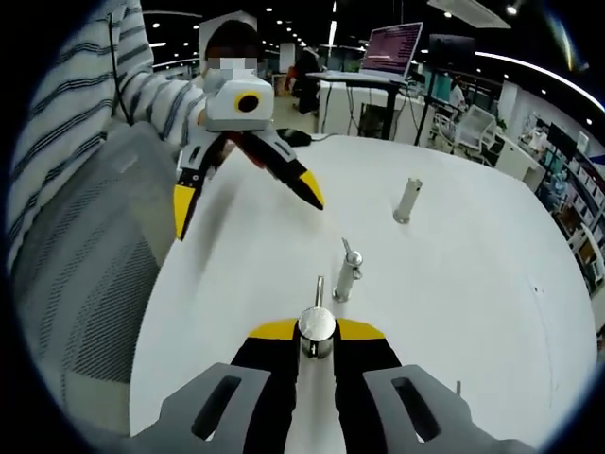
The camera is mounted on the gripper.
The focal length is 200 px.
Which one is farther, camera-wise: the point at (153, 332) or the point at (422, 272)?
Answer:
I'd go with the point at (422, 272).
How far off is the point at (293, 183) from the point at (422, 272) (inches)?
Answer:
Straight line: 7 inches.
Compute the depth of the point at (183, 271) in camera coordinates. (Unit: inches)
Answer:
It's roughly 8 inches from the lens.
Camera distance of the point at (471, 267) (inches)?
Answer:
About 8 inches from the camera.
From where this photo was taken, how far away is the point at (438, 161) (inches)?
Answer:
Looks like 17 inches.
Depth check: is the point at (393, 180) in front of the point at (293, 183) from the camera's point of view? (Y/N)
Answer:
N
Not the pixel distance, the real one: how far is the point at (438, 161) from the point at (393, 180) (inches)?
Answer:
About 9 inches apart.
